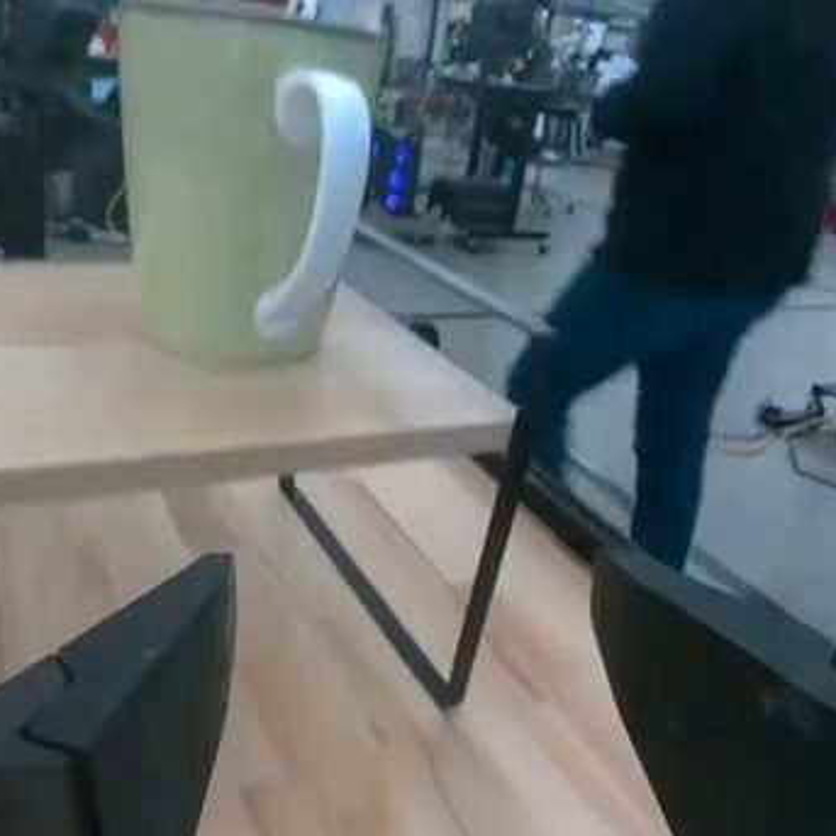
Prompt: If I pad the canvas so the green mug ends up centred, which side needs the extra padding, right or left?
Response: Left

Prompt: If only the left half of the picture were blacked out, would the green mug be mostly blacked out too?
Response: Yes

